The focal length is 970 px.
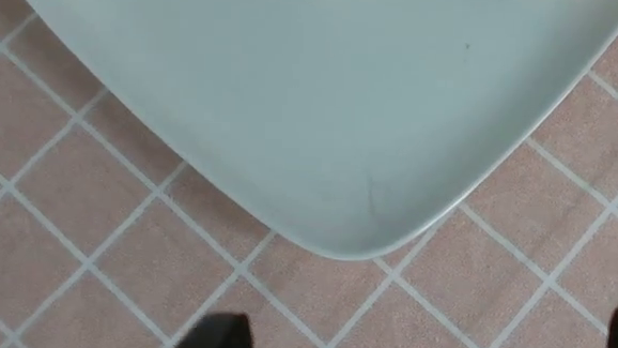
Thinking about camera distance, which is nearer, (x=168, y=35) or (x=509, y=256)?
(x=509, y=256)

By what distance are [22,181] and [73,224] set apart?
29 mm

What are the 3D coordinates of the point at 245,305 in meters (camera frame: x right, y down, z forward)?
(-0.025, 0.053, 0.395)

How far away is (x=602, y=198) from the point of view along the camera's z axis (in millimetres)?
389

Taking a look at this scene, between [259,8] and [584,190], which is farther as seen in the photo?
[259,8]

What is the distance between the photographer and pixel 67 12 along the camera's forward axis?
16.81 inches

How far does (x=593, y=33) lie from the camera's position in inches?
15.54

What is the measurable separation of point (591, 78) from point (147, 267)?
20.1cm

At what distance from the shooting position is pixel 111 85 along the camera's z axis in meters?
0.41

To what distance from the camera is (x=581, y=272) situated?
0.38m

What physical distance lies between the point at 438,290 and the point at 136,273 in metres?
0.12

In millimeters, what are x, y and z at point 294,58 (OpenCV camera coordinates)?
(-6, -50, 416)

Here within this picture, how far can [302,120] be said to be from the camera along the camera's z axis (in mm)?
409

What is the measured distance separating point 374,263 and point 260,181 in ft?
0.19

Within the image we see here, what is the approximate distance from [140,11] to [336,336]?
165mm

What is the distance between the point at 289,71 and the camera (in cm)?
41.5

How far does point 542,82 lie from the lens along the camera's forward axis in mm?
396

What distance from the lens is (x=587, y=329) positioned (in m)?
0.38

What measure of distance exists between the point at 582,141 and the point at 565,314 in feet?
0.23

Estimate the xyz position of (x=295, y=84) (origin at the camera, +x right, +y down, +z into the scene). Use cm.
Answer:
(-0.6, -3.8, 41.3)

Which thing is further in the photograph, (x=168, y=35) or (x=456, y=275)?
(x=168, y=35)
